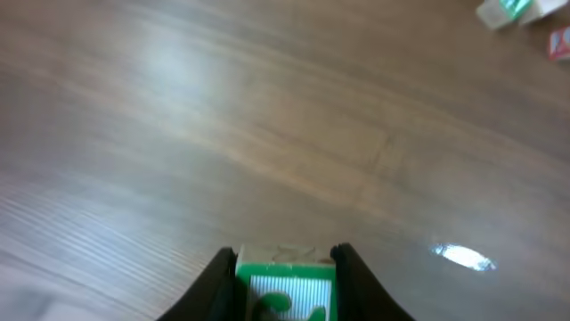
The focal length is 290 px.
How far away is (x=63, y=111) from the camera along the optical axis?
32.3cm

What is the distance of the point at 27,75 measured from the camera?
0.319 metres

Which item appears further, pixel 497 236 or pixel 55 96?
pixel 497 236

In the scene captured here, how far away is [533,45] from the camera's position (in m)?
0.327

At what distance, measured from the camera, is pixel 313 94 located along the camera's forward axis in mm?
327

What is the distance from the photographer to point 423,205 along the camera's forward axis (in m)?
0.342

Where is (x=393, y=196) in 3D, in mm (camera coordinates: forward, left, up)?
(340, -126, -42)

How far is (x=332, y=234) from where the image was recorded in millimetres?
343

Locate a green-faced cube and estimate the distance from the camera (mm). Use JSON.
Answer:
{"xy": [285, 290], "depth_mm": 79}

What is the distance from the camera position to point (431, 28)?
1.059 feet

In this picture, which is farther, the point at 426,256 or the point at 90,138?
the point at 426,256

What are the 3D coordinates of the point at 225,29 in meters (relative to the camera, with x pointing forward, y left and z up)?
(0.319, 0.067, 0.145)

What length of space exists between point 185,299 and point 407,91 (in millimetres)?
330

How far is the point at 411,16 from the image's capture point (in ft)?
1.053

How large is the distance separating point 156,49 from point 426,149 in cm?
32.7

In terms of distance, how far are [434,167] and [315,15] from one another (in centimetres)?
22.0

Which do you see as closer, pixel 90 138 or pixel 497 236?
pixel 90 138

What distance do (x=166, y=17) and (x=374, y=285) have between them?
1.139ft
